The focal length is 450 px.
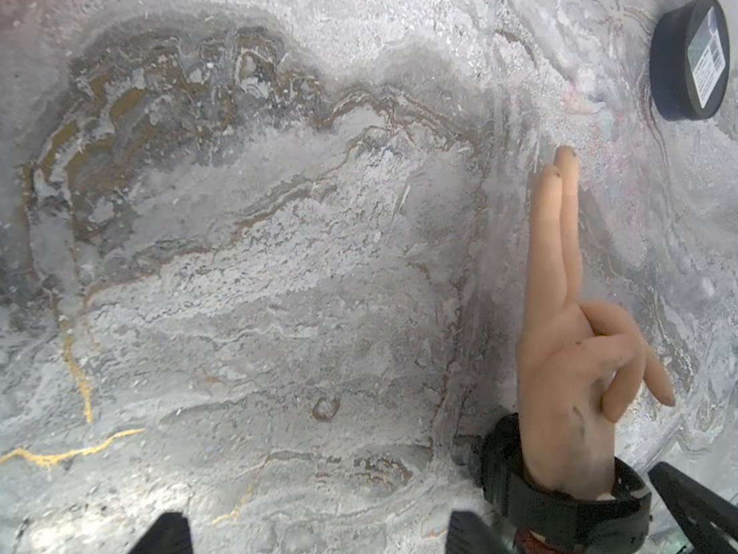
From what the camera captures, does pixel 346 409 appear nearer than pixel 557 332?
Yes

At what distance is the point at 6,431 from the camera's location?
0.417ft

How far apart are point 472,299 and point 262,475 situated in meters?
0.142

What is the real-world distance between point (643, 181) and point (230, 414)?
0.348m

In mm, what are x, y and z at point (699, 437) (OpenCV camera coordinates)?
(322, 148, 475)

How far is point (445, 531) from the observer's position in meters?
0.256

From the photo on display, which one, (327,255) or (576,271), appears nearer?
(327,255)

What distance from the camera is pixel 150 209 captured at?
150 mm

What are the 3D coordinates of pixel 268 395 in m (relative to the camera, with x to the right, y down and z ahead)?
(-0.043, 0.046, 0.182)

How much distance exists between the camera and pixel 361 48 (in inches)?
7.85

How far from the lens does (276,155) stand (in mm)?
178

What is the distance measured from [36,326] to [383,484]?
0.550ft

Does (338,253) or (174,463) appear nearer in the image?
(174,463)

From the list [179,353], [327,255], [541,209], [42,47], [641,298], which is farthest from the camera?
[641,298]

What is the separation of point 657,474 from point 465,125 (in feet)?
0.642

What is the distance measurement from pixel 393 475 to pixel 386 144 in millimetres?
154

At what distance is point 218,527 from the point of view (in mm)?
172

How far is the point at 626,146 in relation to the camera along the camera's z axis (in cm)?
34.5

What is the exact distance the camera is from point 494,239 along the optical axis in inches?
10.39

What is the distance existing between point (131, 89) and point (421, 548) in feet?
0.808

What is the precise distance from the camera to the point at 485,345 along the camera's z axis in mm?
266

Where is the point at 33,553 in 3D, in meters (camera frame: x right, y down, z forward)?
(-0.110, 0.085, 0.133)

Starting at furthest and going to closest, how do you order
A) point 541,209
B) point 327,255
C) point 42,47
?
point 541,209 > point 327,255 > point 42,47
